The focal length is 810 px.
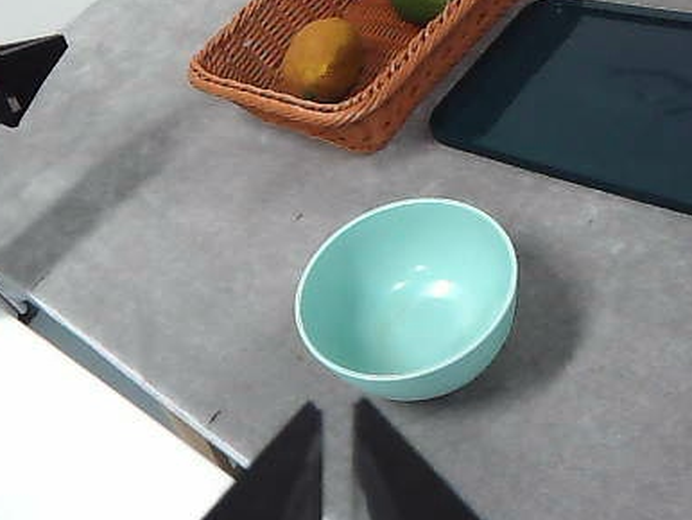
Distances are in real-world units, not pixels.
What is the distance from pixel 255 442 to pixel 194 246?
6.98 inches

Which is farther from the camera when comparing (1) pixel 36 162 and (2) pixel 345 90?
(1) pixel 36 162

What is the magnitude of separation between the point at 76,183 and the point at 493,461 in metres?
0.444

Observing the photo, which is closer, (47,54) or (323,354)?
(323,354)

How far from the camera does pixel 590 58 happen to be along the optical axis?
0.563 m

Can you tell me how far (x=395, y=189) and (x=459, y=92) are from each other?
9.6 cm

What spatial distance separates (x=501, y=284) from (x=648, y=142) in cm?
15.0

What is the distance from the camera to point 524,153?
1.722ft

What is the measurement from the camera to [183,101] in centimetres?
71.2

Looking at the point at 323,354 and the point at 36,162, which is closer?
the point at 323,354

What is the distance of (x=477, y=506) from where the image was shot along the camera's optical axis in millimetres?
392

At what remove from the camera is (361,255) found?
475 millimetres

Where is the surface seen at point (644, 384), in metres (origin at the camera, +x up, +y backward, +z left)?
(-0.061, -0.402, -0.146)

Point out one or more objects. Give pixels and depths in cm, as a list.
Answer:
- dark tray (678, 112): 50.3 cm

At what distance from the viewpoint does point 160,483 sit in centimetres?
46.3

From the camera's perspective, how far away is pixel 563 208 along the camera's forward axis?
1.612 feet

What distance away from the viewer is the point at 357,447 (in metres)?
0.108

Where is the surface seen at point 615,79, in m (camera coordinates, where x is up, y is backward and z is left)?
(0.120, -0.540, -0.180)
